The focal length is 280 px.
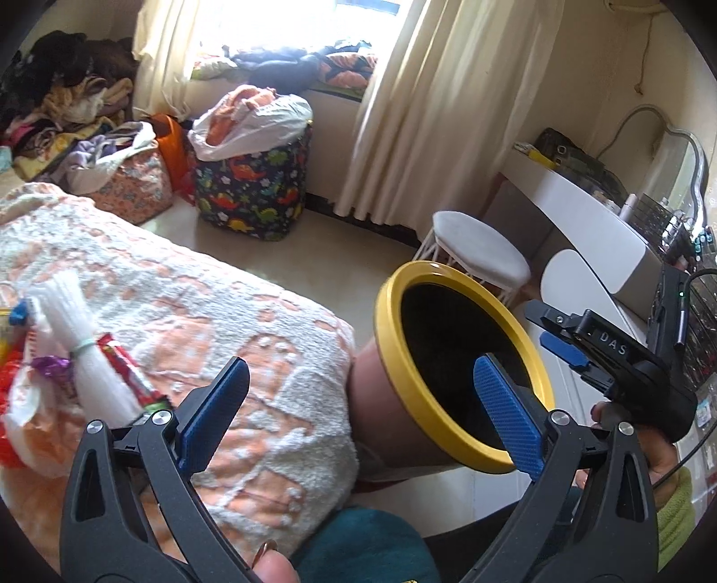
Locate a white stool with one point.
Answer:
(480, 251)

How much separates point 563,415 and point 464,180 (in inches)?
48.11

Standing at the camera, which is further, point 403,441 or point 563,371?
point 563,371

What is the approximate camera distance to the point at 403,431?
9.12 inches

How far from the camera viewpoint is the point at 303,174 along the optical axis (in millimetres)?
1160

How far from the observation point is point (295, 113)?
890 millimetres

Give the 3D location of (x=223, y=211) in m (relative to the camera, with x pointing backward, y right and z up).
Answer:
(-1.042, -0.571, 0.316)

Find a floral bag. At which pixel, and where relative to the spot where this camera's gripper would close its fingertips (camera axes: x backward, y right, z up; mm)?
(135,184), offset (-734, -991, 484)

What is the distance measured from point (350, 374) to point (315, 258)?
922 millimetres

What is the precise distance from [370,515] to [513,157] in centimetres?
134.5

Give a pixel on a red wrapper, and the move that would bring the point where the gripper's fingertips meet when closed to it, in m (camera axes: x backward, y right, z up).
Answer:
[130, 372], offset (-0.020, -0.175, -0.032)

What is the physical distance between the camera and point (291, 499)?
0.160 meters

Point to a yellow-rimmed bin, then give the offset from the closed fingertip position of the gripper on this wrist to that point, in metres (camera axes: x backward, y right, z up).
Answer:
(390,359), offset (-0.081, 0.026, -0.023)

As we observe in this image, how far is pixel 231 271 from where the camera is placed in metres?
0.308

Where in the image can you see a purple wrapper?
(52, 366)

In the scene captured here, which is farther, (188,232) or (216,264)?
(188,232)

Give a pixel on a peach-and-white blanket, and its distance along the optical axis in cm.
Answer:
(251, 314), 26.7 cm

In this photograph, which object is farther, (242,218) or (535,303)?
(242,218)

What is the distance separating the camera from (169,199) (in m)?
1.146

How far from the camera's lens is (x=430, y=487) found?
60.5 cm

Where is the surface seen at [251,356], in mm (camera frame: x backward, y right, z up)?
(-234, -98, -65)

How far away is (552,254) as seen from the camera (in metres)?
1.164

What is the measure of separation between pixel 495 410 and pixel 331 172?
4.444ft
